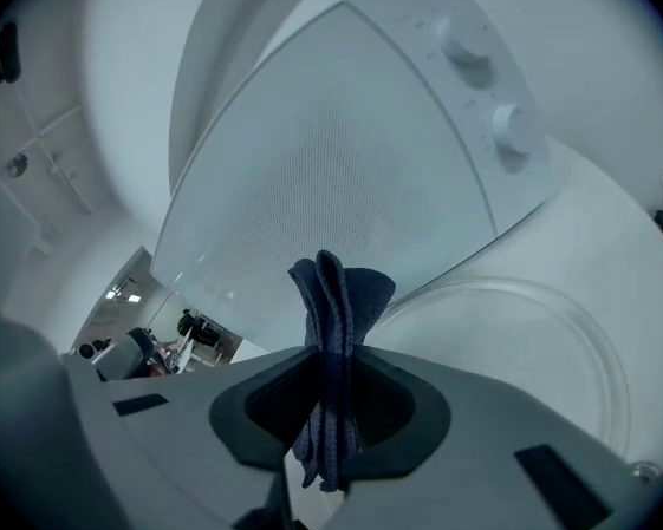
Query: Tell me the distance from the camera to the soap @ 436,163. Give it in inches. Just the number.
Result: can't see any soap
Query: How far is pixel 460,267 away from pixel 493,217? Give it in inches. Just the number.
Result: 2.4
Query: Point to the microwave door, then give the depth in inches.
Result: 348,149, 4.3 inches
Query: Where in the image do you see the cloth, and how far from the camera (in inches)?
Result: 340,302, 3.6 inches
